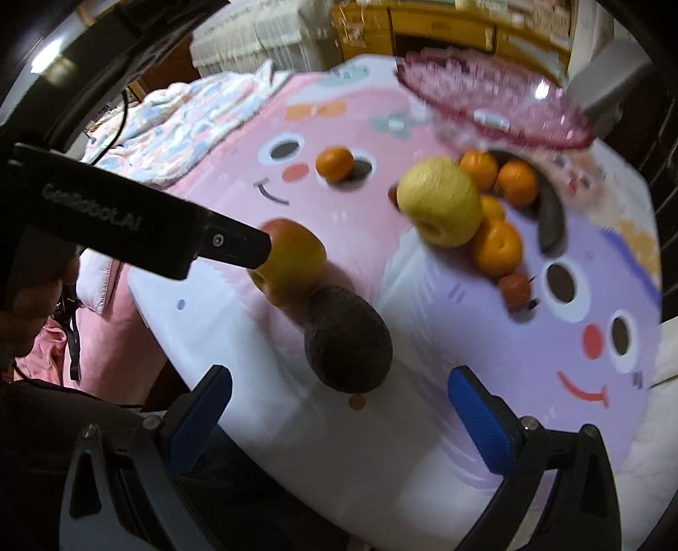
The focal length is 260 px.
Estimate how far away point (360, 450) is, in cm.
17.2
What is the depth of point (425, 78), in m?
0.265
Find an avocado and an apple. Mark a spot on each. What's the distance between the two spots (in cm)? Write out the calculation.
Avocado: pixel (347, 339), depth ≈ 15.3 cm
Apple: pixel (290, 274), depth ≈ 17.7 cm
Gap across the image ≈ 5.6 cm
Depth gap = 17.7 − 15.3 = 2.4 cm
Straight-line distance = √(gap across the image² + depth gap²) = √(5.6² + 2.4²) = 6.1 cm
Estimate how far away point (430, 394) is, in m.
0.176
